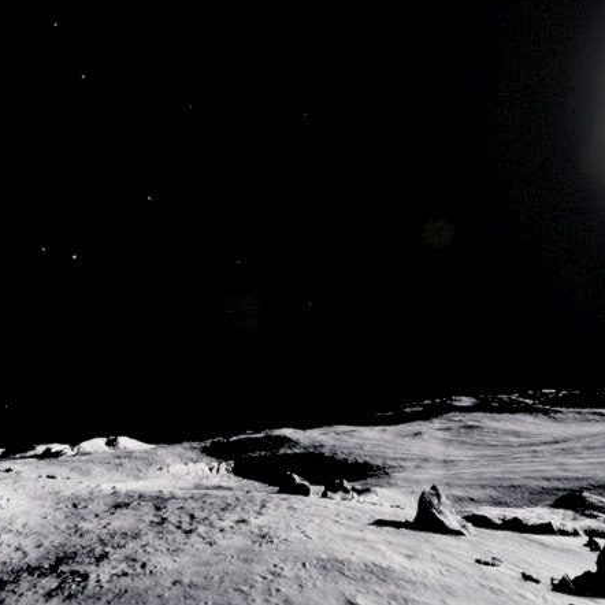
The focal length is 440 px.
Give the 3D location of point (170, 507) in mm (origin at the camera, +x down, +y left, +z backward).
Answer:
(15601, 9465, -36145)

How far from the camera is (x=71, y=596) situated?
17225 mm

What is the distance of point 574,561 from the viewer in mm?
22980

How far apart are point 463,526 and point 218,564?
17.1 metres

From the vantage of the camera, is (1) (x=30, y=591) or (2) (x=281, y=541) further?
(2) (x=281, y=541)

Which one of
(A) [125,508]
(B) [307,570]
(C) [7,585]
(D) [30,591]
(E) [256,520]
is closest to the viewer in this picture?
(B) [307,570]

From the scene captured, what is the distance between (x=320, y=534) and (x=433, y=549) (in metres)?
5.58

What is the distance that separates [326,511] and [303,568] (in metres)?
15.1

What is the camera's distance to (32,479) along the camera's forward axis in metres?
51.7

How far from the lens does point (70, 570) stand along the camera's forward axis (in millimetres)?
21082

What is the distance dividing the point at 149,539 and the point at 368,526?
39.1 ft

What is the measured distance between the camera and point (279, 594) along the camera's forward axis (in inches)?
584

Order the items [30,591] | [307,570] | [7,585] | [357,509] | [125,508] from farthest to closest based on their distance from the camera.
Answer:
[125,508], [357,509], [7,585], [30,591], [307,570]

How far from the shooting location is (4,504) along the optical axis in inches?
1557

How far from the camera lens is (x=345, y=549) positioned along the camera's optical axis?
20.2m

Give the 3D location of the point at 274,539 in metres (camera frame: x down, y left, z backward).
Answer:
(11.34, 1.01, -22.07)

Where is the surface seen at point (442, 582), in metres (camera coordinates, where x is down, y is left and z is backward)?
(10.25, -5.30, -16.20)

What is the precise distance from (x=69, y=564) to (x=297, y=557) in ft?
35.3

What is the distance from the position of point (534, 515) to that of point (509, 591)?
29.2m

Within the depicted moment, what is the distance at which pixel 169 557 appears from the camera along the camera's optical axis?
68.2 ft

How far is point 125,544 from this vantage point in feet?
81.8

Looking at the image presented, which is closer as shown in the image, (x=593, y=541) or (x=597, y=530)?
(x=593, y=541)

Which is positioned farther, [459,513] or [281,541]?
[459,513]
